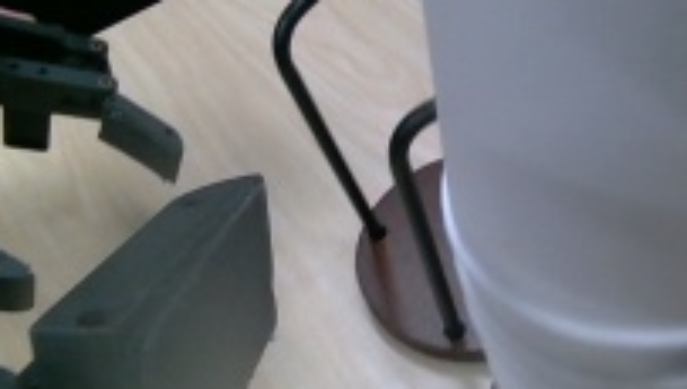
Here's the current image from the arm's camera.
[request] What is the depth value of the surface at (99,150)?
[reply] 46.0 centimeters.
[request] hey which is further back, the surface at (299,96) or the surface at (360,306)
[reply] The surface at (360,306).
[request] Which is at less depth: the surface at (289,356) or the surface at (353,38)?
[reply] The surface at (289,356).
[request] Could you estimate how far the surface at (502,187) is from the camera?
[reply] 12.8 centimeters.
